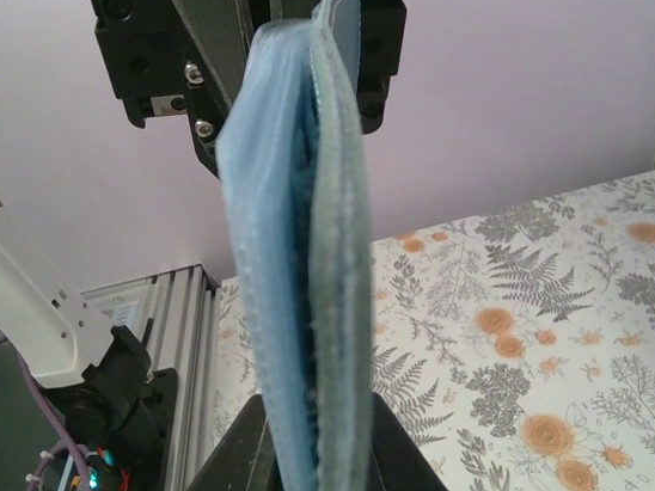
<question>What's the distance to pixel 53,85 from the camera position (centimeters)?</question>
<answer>61.2 centimeters or so.</answer>
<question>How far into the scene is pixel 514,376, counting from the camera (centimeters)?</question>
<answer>It's roughly 51.8 centimeters from the lens.</answer>
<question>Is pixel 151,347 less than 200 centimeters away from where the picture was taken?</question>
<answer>yep</answer>
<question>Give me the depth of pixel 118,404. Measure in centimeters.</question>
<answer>The depth is 45.1 centimeters.</answer>
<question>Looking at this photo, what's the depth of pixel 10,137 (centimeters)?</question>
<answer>Estimated at 64.3 centimeters.</answer>
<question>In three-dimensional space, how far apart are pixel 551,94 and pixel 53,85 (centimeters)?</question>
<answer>roughly 64.6 centimeters</answer>
